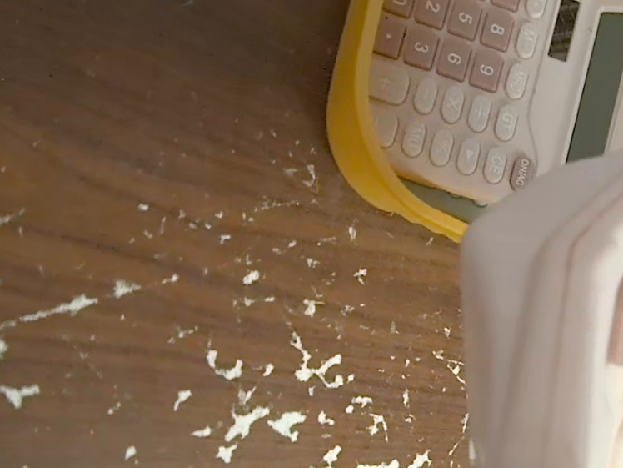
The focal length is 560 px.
How far from the camera would you say point x=321, y=203 is in centimetres? Roughly is fine. Tell me briefly.
The distance between the lens and point x=321, y=203 is 31 cm.
Give me the range from the camera to point x=477, y=395. I need it in centimetres. Roughly is fine. Tell me briefly.
Point x=477, y=395 lies at roughly 7 cm from the camera.
Estimate the distance from the camera to point x=429, y=312. I need it in centimetres. Roughly is fine. Answer in a sentence.
The estimated depth of point x=429, y=312 from the camera is 33 cm.
Distance from camera to point x=16, y=163: does it exceed 10 cm? Reply YES or NO.
YES
Length of the straight line joining point x=477, y=395 and point x=429, y=312 in centimetres? Roughly is fine. Tell me briefly.
The straight-line distance between point x=477, y=395 and point x=429, y=312 is 27 cm.
Who's closer to the camera, point x=407, y=418 or point x=595, y=125? Answer in a sentence.
Of point x=407, y=418 and point x=595, y=125, the shallower in depth is point x=595, y=125.
